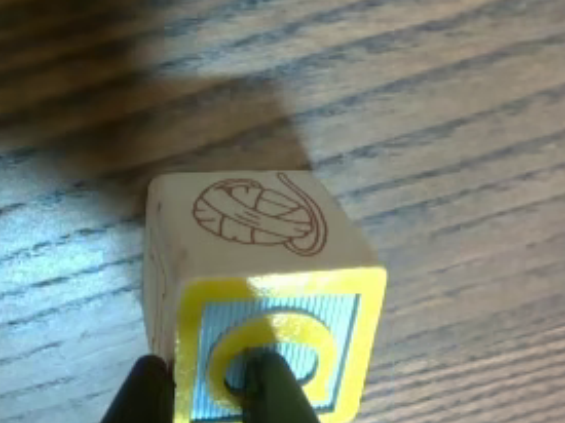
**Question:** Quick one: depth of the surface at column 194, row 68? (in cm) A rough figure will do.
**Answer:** Approximately 10 centimeters

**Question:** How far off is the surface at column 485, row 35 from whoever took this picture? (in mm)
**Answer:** Approximately 115 millimeters

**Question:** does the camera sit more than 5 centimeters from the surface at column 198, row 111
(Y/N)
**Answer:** Y

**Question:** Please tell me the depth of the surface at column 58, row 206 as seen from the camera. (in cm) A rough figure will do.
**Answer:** Approximately 11 centimeters

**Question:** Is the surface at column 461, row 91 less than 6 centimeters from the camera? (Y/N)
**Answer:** N

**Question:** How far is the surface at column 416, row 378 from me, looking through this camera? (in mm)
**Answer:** Approximately 153 millimeters

